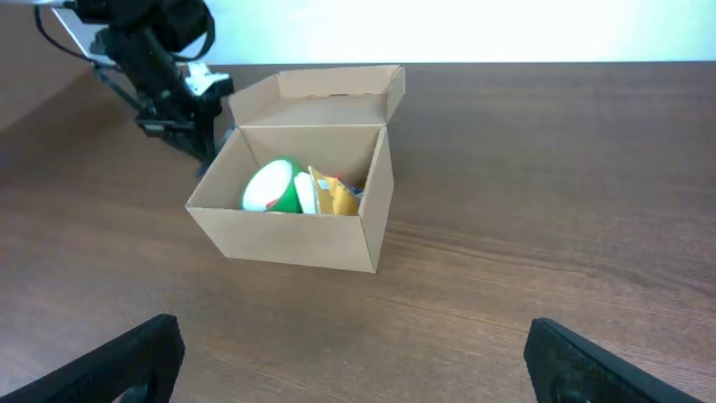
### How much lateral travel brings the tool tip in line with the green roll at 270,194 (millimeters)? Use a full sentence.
The lateral move that lines the hand up with the green roll at 270,194 is 97 millimetres to the left.

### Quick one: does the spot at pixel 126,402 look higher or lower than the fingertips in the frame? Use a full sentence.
The spot at pixel 126,402 is lower in the frame.

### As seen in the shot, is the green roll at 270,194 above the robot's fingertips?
Yes.

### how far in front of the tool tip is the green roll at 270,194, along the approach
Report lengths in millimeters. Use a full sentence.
Along where the gripper points, the separation between its tips and the green roll at 270,194 is 300 millimetres.

